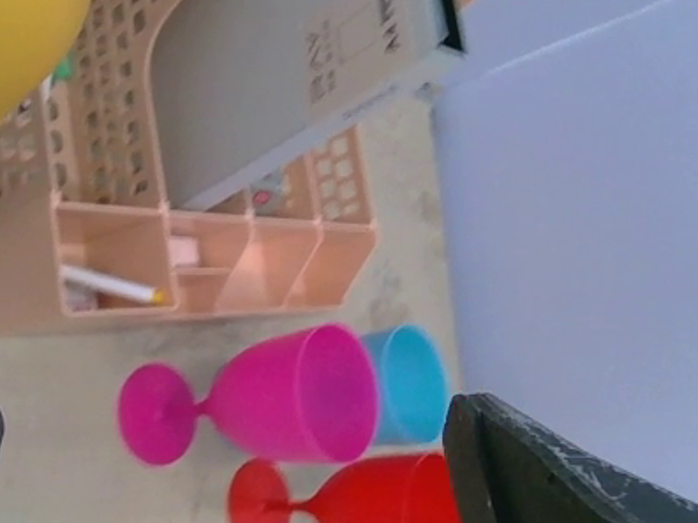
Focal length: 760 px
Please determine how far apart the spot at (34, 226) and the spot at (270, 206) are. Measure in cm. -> 20.1 cm
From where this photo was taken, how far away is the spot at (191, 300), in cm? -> 56.7 cm
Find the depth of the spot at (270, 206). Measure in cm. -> 57.4 cm
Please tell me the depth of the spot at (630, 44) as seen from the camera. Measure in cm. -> 92.8 cm
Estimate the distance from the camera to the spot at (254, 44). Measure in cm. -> 43.2 cm
